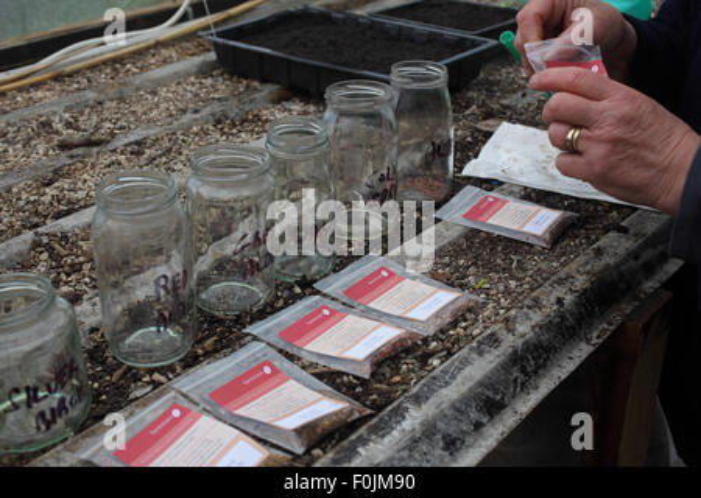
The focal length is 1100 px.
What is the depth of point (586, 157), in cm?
80.8
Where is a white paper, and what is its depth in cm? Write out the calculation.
Position in the image: (528, 164)
Opposite edges: (485, 147), (630, 204)
Size in the image = √((630 - 485)² + (204 - 147)²) = 156 px
Physical size ≈ 14.6 cm
Distance = focal length × physical size / size in the image = 1100 × 14.6 / 156 = 102.9 cm
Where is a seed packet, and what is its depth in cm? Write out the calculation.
Position in the image: (179, 441)
Opposite edges: (80, 450), (287, 458)
Size in the image = √((287 - 80)² + (458 - 450)²) = 207 px
Physical size ≈ 12.9 cm
Distance = focal length × physical size / size in the image = 1100 × 12.9 / 207 = 68.6 cm
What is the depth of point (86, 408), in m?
0.70
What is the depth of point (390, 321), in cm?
78.8
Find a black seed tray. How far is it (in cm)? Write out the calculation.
Position in the image: (334, 72)
Opposite edges: (203, 35), (493, 50)
Size in the image = √((493 - 203)² + (50 - 35)²) = 290 px
Physical size ≈ 32.1 cm
Distance = focal length × physical size / size in the image = 1100 × 32.1 / 290 = 121.8 cm
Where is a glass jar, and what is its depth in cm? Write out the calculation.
Position in the image: (144, 268)
Opposite edges: (133, 171), (154, 366)
Size in the image = √((154 - 133)² + (366 - 171)²) = 196 px
Physical size ≈ 13.3 cm
Distance = focal length × physical size / size in the image = 1100 × 13.3 / 196 = 74.6 cm
